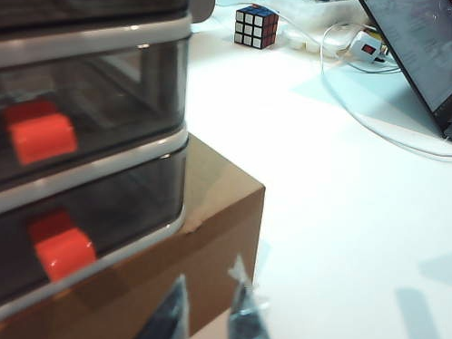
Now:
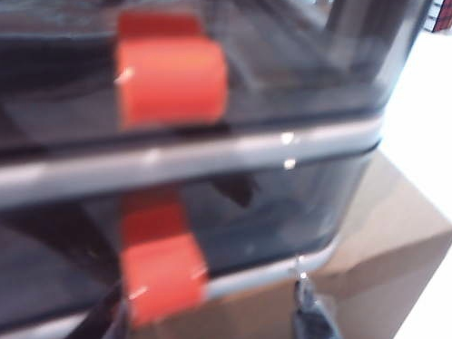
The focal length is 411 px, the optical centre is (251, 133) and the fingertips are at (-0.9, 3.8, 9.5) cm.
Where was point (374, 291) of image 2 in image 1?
[220, 241]
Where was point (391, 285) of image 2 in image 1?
[231, 234]
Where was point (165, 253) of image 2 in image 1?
[67, 236]
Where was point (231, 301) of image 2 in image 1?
[119, 266]
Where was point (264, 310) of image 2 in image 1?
[144, 269]
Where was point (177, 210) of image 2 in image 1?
[67, 215]
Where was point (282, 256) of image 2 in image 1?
[148, 230]
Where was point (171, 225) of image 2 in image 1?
[65, 223]
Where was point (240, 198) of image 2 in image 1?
[110, 200]
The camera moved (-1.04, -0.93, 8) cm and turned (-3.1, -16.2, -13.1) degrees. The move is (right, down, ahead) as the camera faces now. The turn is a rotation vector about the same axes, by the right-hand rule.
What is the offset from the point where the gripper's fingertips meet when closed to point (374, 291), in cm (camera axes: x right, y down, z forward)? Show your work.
Same point in image 1: (220, 241)
Lens distortion: small
Without the rotation = (220, 241) rotated by (3.1, 16.2, 13.1) degrees = (315, 222)
Parallax in y = 222 - 291 = -69 px
Pixels from centre = 222 - 133 = 89 px
Depth = (focal length · move down - pixels from centre · move ahead) / parallax = (411 · (-0.93) - 89 · 8) / (-69) = (-382.23 - 712) / (-69) = -1094.23 / (-69) = 15.9 cm
Right of the camera = (x - centre x) · depth / focal length = (374 - 251) · 15.9 / 411 = 4.8 cm
Down from the camera = (y - centre y) · depth / focal length = (291 - 133) · 15.9 / 411 = 6.1 cm
Offset = (right, down, depth) - fingertips = (4.8, 6.1, 15.9) - (-0.9, 3.8, 9.5) = (5.7, 2.3, 6.4) cm
Would closing now pinch that exact spot? no
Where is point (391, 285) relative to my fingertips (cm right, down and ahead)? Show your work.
Same point in image 1: (231, 234)
Lens distortion: small
Without the rotation = (231, 234) rotated by (3.1, 16.2, 13.1) degrees = (327, 219)
Parallax in y = 219 - 285 = -66 px
Pixels from centre = 219 - 133 = 86 px
Depth = (focal length · move down - pixels from centre · move ahead) / parallax = (411 · (-0.93) - 86 · 8) / (-66) = (-382.23 - 688) / (-66) = -1070.23 / (-66) = 16.2 cm
Right of the camera = (x - centre x) · depth / focal length = (391 - 251) · 16.2 / 411 = 5.5 cm
Down from the camera = (y - centre y) · depth / focal length = (285 - 133) · 16.2 / 411 = 6.0 cm
Offset = (right, down, depth) - fingertips = (5.5, 6.0, 16.2) - (-0.9, 3.8, 9.5) = (6.4, 2.2, 6.7) cm
Would closing now pinch that exact spot? no
